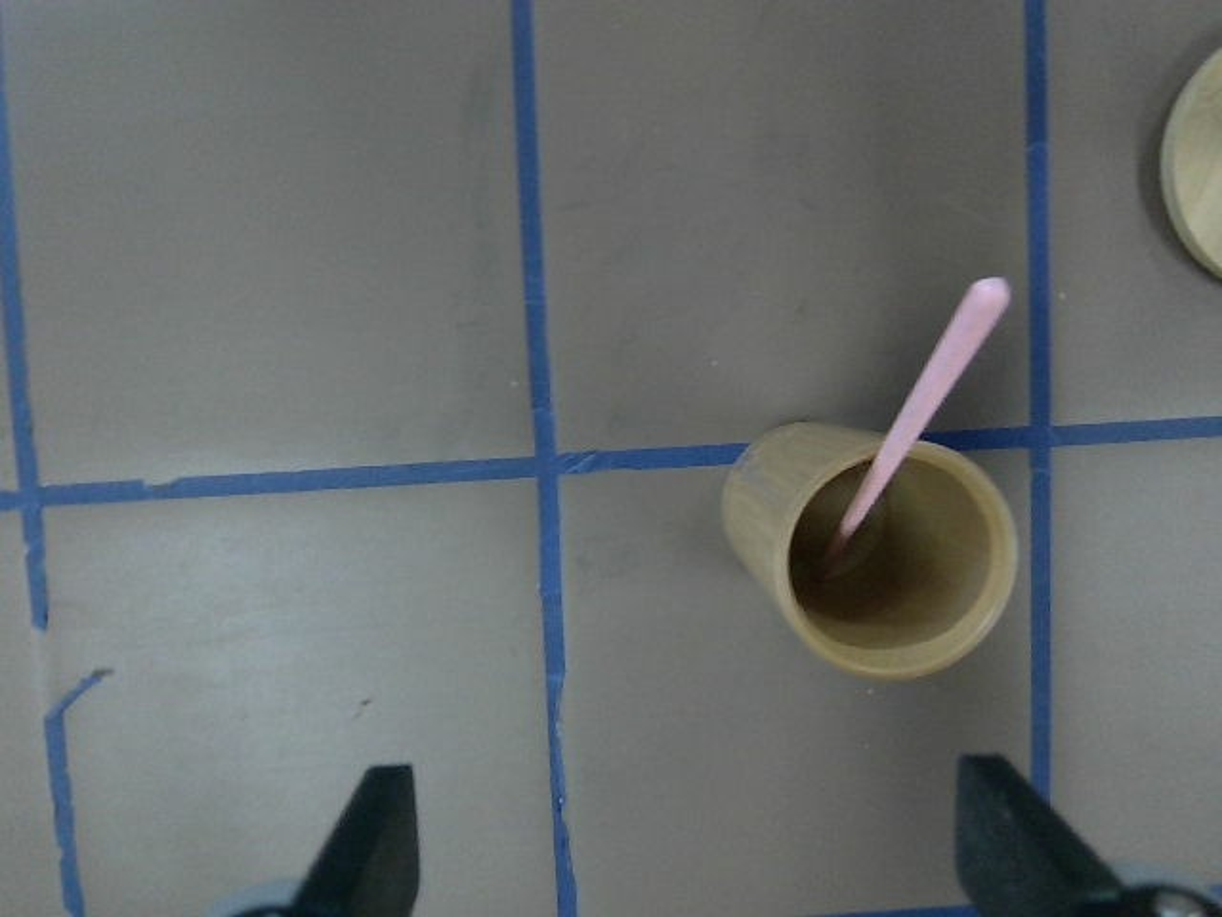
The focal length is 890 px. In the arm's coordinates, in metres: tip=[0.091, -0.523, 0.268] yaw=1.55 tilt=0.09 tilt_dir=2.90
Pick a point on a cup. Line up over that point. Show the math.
Cup: pixel (919, 587)
Spot straight below the gripper: (631, 566)
Gap right in the image ≈ 0.114 m
Gap up in the image ≈ -0.001 m
Image right, in the arm's axes = (cos(yaw), sin(yaw)) = (cos(1.55), sin(1.55)) = (0.021, 1.000)
Image up, in the arm's axes = (-sin(yaw), cos(yaw)) = (-1.000, 0.021)
Move = gap right × image right + gap up × image up = 0.114 × (0.021, 1.000) + (-0.001) × (-1.000, 0.021) = (0.003, 0.114) m
New position = tip + move = (0.091, -0.523) + (0.003, 0.114) = (0.094, -0.409) m
Length of the move = √(0.003² + 0.114²) = 0.114 m
Lined up already (within 0.02 m)? 0.114 ≥ 0.02, so no
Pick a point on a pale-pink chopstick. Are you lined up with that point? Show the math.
Pale-pink chopstick: pixel (986, 297)
Spot straight below the gripper: (631, 566)
Gap right in the image ≈ 0.078 m
Gap up in the image ≈ 0.093 m
Image right, in the arm's axes = (cos(yaw), sin(yaw)) = (cos(1.55), sin(1.55)) = (0.021, 1.000)
Image up, in the arm's axes = (-sin(yaw), cos(yaw)) = (-1.000, 0.021)
Move = gap right × image right + gap up × image up = 0.078 × (0.021, 1.000) + 0.093 × (-1.000, 0.021) = (-0.091, 0.080) m
New position = tip + move = (0.091, -0.523) + (-0.091, 0.080) = (0.000, -0.443) m
Length of the move = √((-0.091)² + 0.080²) = 0.121 m
Lined up (within 0.02 m)? 0.121 ≥ 0.02, so no
